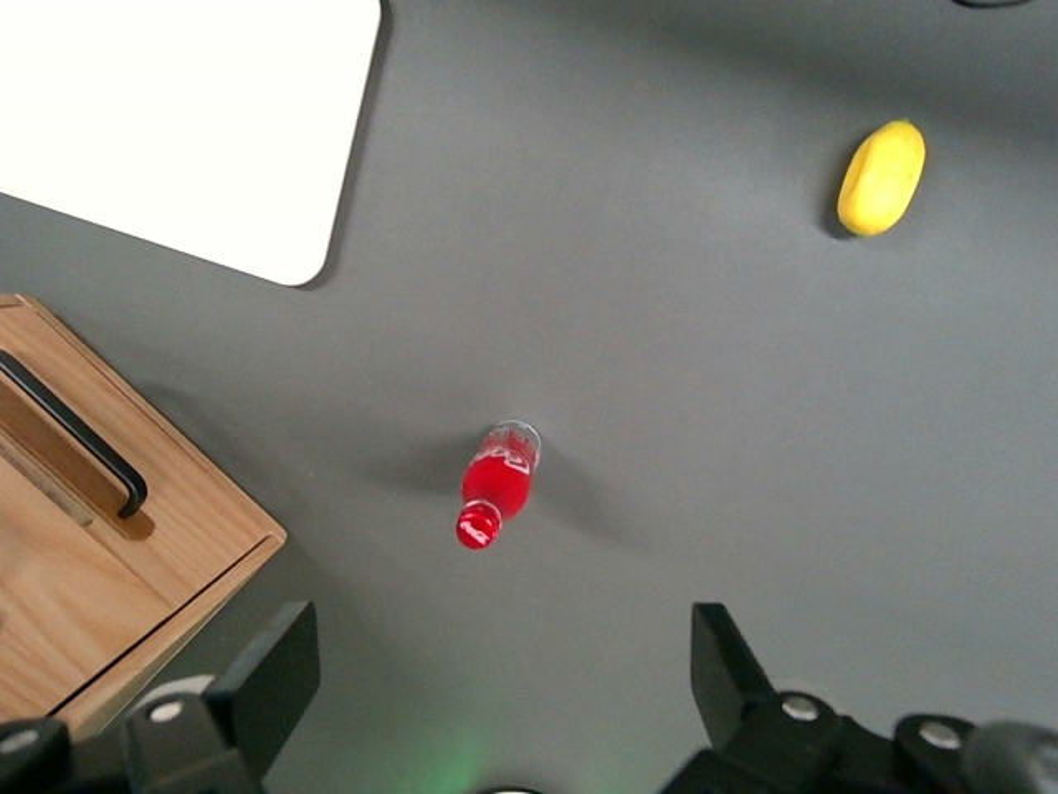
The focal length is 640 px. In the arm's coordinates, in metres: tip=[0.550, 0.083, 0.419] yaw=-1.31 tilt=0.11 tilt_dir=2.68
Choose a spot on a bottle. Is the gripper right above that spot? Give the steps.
Bottle: pixel (498, 480)
Spot straight below the gripper: (562, 355)
Error right in the picture ~ -0.044 m
Error up in the picture ~ -0.074 m
Picture right, in the arm's axes = (cos(yaw), sin(yaw)) = (cos(-1.31), sin(-1.31)) = (0.258, -0.966)
Picture up, in the arm's axes = (-sin(yaw), cos(yaw)) = (0.966, 0.258)
Move = error right * picture right + error up * picture up = -0.044 * (0.258, -0.966) + (-0.074) * (0.966, 0.258) = (-0.083, 0.023) m
New position = tip + move = (0.550, 0.083) + (-0.083, 0.023) = (0.467, 0.106) m
Length of the move = sqrt((-0.083)**2 + 0.023**2) = 0.086 m
Lined up (within 0.02 m)? 0.086 >= 0.02, so no
